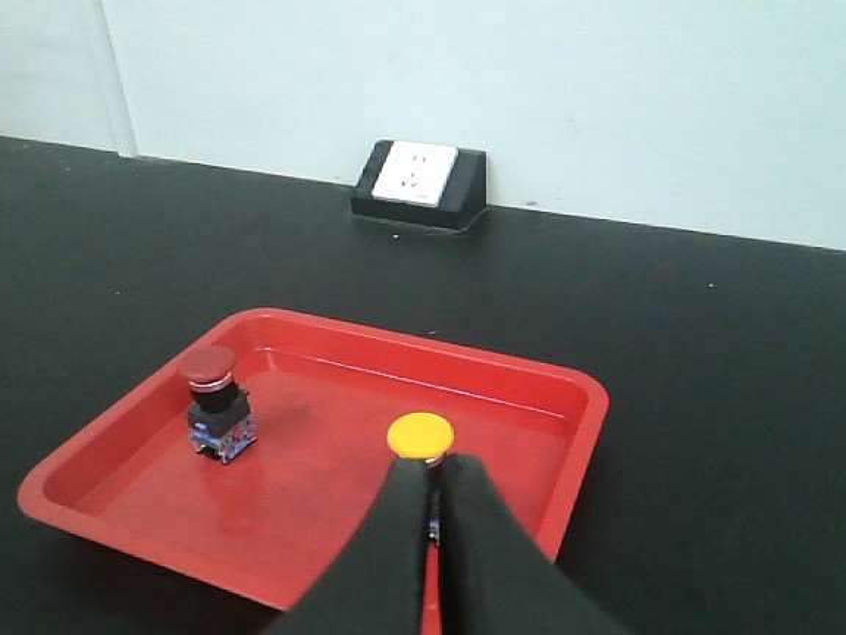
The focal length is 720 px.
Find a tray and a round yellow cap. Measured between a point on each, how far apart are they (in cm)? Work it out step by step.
Tray: at (253, 525), depth ≈ 46.5 cm
Round yellow cap: at (420, 434), depth ≈ 42.1 cm
Difference in the image plane ≈ 12.5 cm
Depth difference = 46.5 - 42.1 = 4.4 cm
Total distance = √(difference in the image plane² + depth difference²) = √(12.5² + 4.4²) = 13.3 cm
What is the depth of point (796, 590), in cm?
41.9
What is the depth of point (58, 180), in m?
1.02
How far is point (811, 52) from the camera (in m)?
0.70
